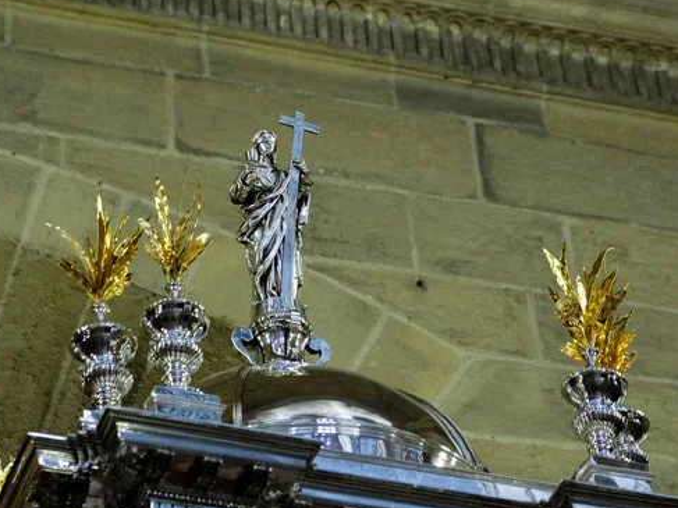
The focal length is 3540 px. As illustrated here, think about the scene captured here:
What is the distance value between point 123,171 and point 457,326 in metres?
1.00

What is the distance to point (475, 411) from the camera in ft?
30.7

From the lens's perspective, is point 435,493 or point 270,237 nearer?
point 435,493

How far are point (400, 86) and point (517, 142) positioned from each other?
15.4 inches

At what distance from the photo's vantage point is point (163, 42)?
1011 cm

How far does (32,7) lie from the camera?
9.89 meters

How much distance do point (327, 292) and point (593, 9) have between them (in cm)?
215

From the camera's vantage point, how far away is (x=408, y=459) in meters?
6.43

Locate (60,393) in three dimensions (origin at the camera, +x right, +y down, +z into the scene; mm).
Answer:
(-722, 361, 9188)

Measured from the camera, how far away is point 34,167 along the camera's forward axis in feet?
30.1

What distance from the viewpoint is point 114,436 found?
18.8 ft

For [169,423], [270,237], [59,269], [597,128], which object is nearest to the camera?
[169,423]

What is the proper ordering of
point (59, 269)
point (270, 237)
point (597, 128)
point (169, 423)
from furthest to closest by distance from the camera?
point (597, 128), point (59, 269), point (270, 237), point (169, 423)

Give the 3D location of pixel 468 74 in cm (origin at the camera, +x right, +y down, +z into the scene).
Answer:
(39, -55, 1077)

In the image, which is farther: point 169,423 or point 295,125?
point 295,125

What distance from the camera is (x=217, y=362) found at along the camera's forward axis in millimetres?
9138

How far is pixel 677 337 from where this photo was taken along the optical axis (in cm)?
1002

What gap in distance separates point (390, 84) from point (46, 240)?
1887 mm

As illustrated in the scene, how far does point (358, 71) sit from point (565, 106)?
2.50ft

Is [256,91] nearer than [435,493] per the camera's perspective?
No

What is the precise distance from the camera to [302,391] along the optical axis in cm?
657

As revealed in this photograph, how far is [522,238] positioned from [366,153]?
20.0 inches

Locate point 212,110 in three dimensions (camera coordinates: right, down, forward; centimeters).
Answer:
(-36, -40, 993)
